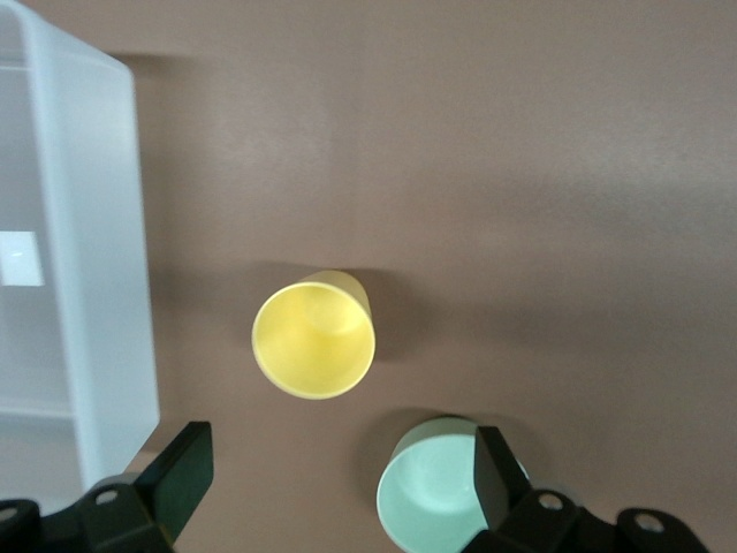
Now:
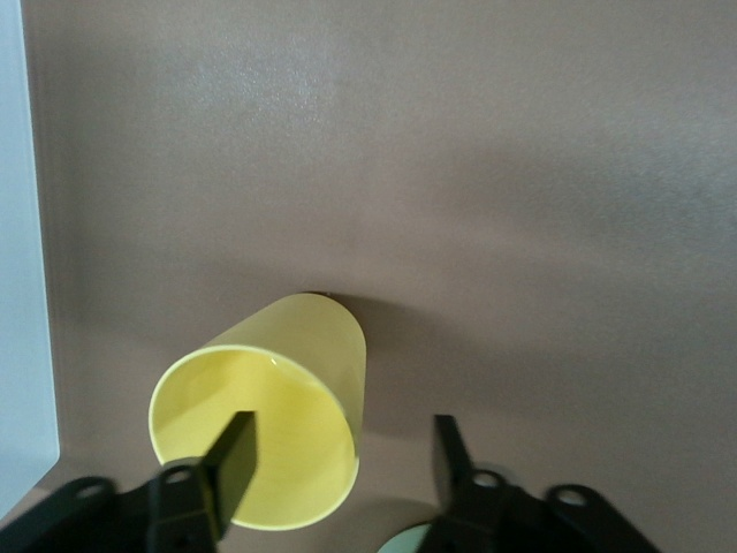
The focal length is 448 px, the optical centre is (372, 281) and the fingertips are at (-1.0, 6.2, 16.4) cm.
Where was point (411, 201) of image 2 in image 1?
[384, 204]
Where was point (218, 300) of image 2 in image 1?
[266, 283]
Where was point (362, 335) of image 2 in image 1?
[365, 293]
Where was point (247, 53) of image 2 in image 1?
[275, 129]
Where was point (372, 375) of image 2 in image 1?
[375, 320]
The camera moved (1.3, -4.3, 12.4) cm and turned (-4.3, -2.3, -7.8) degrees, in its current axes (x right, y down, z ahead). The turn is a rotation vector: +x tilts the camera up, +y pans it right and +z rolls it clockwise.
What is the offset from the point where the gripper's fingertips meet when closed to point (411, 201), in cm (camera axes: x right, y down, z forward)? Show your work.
Same point in image 1: (384, 204)
Lens distortion: small
With the camera's turn undone = (384, 204) rotated by (4.3, 2.3, 7.8) degrees = (415, 172)
Shift in y = 172 - 201 = -29 px
Pixels from centre = 172 - 281 = -109 px
Depth = (focal length * move down - pixels from centre * move ahead) / shift = (448 * (-4.3) - (-109) * 12.4) / (-29) = (-1926.4 - (-1351.6)) / (-29) = -574.8 / (-29) = 19.8 cm
Right of the camera = (x - centre x) * depth / focal length = (411 - 372) * 19.8 / 448 = 1.7 cm
Down from the camera = (y - centre y) * depth / focal length = (201 - 281) * 19.8 / 448 = -3.5 cm
From the fingertips = (right, down, depth) - fingertips = (1.7, -3.5, 19.8) - (-1.0, 6.2, 16.4) = (2.7, -9.7, 3.4) cm
Between the fingers? no
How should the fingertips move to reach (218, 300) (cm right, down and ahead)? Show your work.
Same point in image 1: (266, 283)
Lens distortion: small
With the camera's turn undone = (266, 283) rotated by (4.3, 2.3, 7.8) degrees = (287, 236)
Shift in x = 287 - 218 = 69 px
Pixels from centre = 287 - 372 = -85 px
Depth = (focal length * move right - pixels from centre * move ahead) / shift = (448 * 1.3 - (-85) * 12.4) / 69 = (582.4 - (-1054)) / 69 = 1636.4 / 69 = 23.7 cm
Right of the camera = (x - centre x) * depth / focal length = (218 - 372) * 23.7 / 448 = -8.1 cm
Down from the camera = (y - centre y) * depth / focal length = (300 - 281) * 23.7 / 448 = 1.0 cm
From the fingertips = (right, down, depth) - fingertips = (-8.1, 1.0, 23.7) - (-1.0, 6.2, 16.4) = (-7.1, -5.2, 7.3) cm
Between the fingers? no
